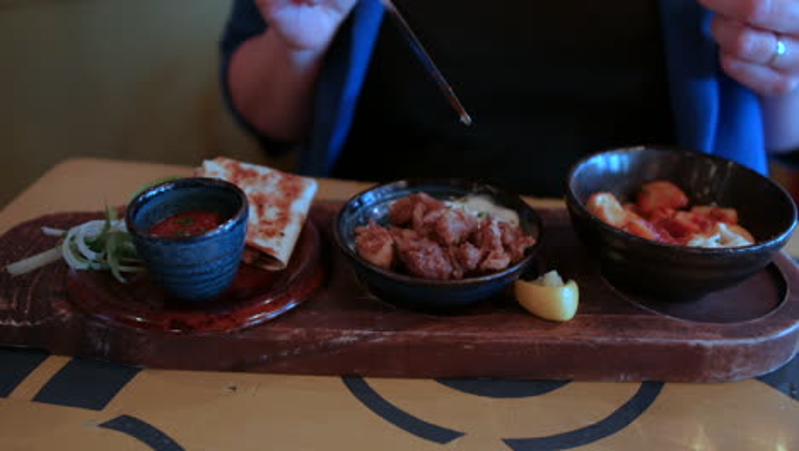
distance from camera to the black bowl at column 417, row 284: 62.8 cm
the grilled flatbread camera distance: 71.8 cm
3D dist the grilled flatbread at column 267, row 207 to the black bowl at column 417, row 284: 14.8 cm
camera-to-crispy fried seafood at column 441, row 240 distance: 66.7 cm
